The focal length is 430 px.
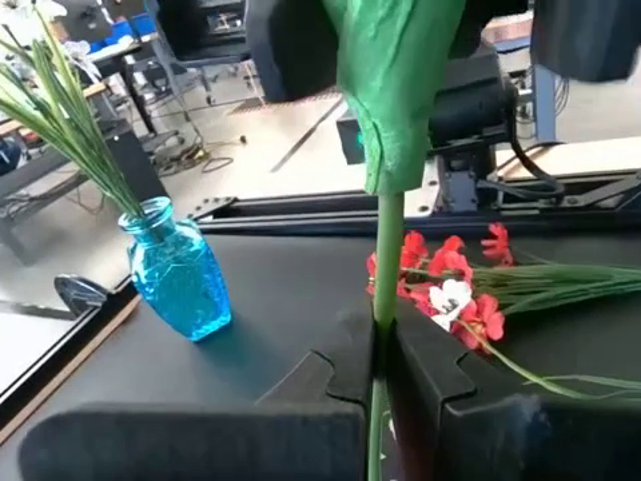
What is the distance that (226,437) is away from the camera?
35mm

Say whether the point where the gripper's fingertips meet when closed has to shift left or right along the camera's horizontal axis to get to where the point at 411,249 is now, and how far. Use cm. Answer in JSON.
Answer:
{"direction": "right", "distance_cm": 5.8}

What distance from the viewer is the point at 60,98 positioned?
12.53 inches

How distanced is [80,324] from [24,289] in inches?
107.94

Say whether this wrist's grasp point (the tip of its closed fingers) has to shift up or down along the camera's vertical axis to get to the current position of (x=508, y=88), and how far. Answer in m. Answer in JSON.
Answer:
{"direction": "up", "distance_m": 0.144}

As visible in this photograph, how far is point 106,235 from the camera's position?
304.3 cm

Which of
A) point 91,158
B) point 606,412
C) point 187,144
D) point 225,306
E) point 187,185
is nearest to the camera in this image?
point 606,412

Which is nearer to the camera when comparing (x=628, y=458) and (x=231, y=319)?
(x=628, y=458)

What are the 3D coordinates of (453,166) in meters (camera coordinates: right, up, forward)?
(0.122, 0.068, 0.392)

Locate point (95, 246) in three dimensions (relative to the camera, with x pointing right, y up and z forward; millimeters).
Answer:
(-1498, -40, 2943)

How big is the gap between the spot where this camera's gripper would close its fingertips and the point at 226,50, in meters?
0.101

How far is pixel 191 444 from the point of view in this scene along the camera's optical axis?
0.035 metres

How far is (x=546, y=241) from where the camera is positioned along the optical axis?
37.3 centimetres

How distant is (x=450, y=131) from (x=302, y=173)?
2586mm

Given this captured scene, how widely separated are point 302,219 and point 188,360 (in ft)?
0.667

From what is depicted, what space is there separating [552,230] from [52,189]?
3807 mm

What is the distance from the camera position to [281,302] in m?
0.416

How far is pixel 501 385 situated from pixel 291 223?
1.489ft

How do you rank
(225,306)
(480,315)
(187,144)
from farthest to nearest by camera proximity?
(187,144)
(225,306)
(480,315)

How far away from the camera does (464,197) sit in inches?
15.76

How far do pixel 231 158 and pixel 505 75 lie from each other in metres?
3.427

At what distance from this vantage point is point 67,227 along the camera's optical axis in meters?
3.371

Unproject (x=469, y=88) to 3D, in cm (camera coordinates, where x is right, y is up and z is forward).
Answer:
(12.1, 12.3, 34.7)

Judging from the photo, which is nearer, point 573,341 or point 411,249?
point 573,341

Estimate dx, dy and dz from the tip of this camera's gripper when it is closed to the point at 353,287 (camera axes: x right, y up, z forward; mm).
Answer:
(16, -24, 293)

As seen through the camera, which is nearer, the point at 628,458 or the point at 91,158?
the point at 628,458

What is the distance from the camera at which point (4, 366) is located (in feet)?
6.860
